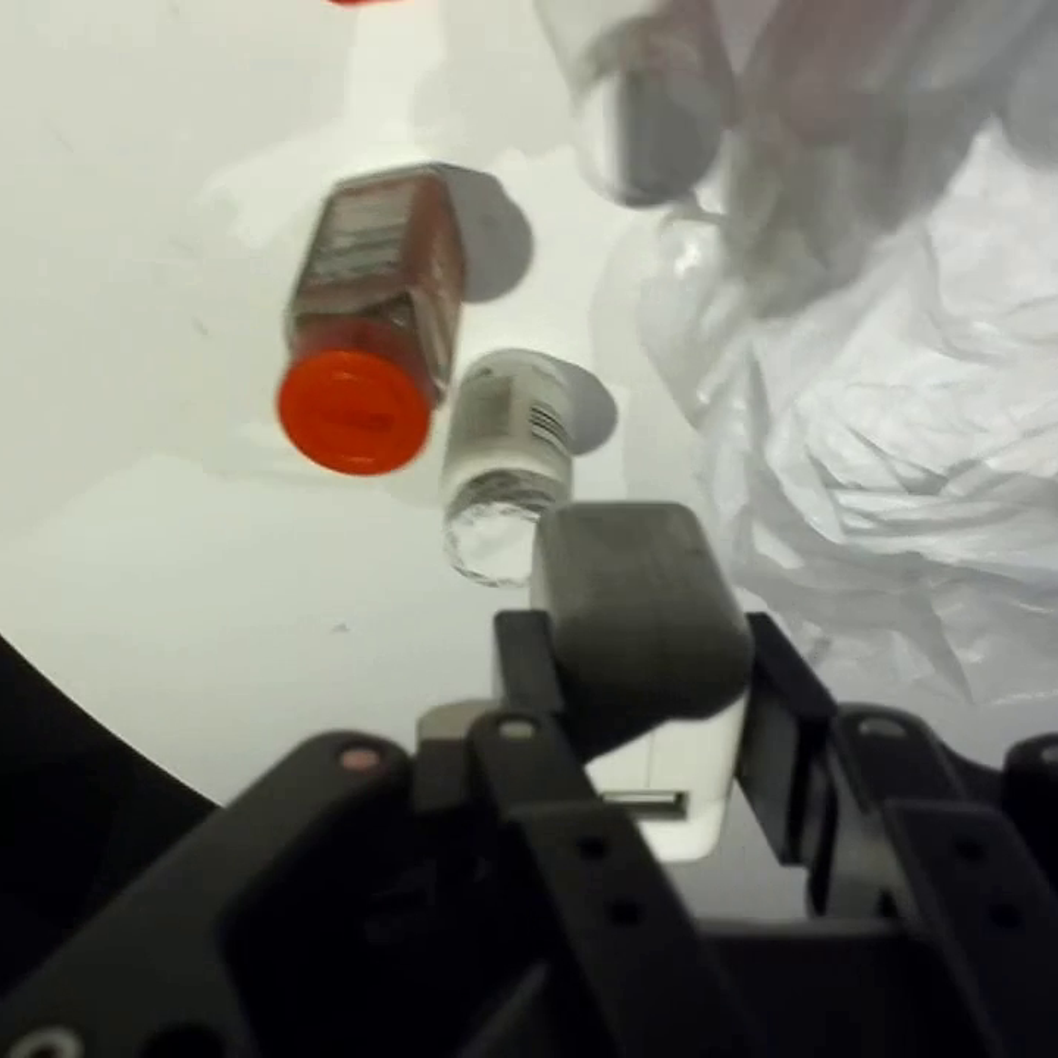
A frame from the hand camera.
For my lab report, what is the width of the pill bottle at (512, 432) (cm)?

About 4.3 cm.

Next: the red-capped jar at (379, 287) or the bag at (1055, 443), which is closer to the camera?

The red-capped jar.

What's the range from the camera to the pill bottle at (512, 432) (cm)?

About 36.6 cm.

